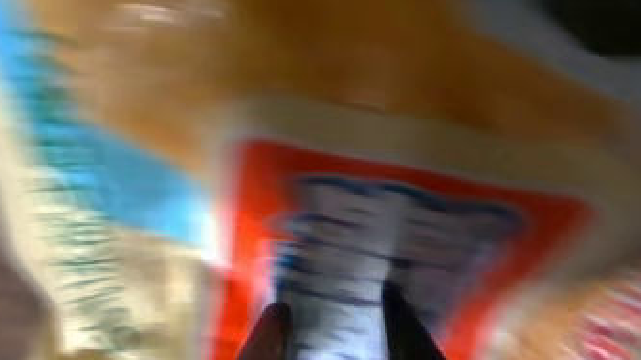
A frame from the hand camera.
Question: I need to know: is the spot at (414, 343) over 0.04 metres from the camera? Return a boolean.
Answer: True

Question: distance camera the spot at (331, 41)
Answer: Approx. 0.096 metres.

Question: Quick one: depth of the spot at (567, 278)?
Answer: Approx. 0.112 metres.

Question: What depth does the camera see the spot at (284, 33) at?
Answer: Approx. 0.096 metres.

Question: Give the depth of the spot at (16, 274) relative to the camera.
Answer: Approx. 0.157 metres.

